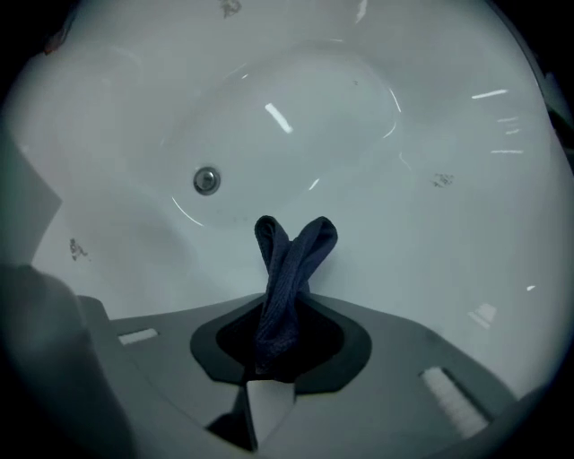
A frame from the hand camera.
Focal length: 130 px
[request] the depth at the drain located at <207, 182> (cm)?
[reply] roughly 27.4 cm
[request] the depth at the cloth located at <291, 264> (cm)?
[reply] roughly 9.7 cm
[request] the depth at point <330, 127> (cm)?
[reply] roughly 27.6 cm
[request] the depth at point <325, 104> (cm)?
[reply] roughly 26.9 cm
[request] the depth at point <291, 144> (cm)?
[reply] roughly 27.8 cm
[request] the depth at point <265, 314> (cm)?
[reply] roughly 7.8 cm
